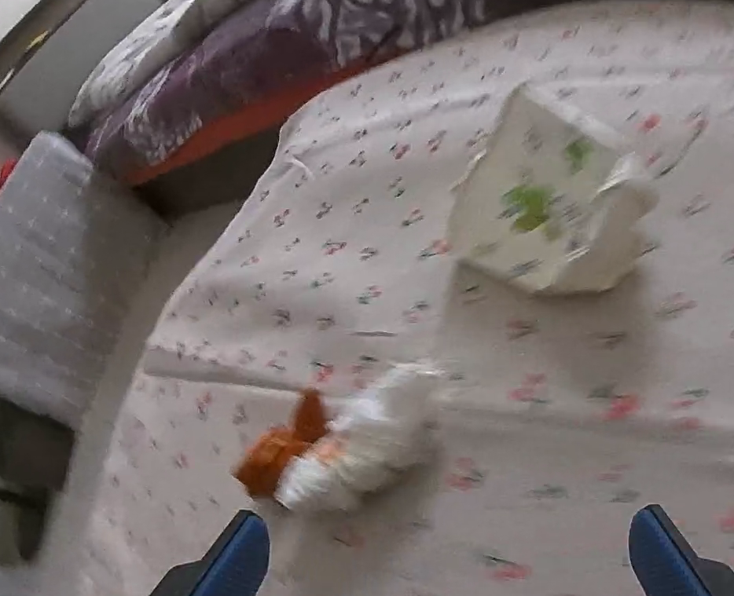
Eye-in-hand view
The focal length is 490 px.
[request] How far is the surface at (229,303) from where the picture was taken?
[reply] The camera is separated from the surface at (229,303) by 34.9 cm.
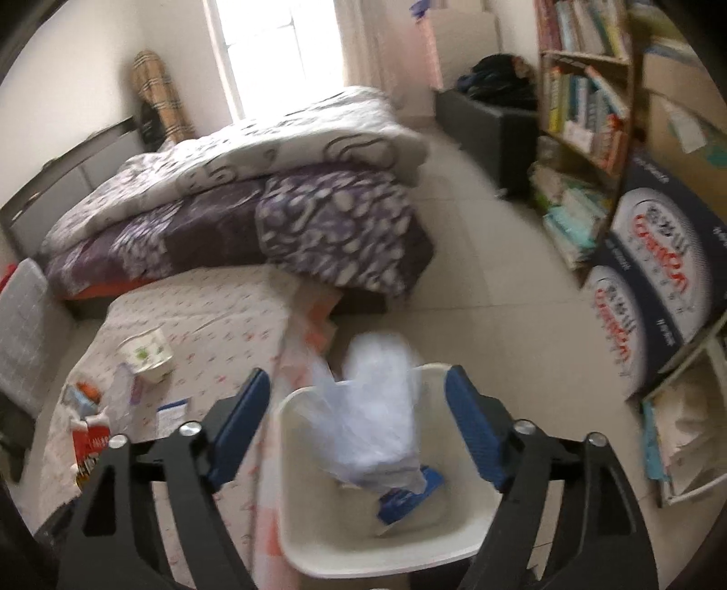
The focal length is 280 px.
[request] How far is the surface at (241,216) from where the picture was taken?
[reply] The camera is separated from the surface at (241,216) by 49.6 cm.
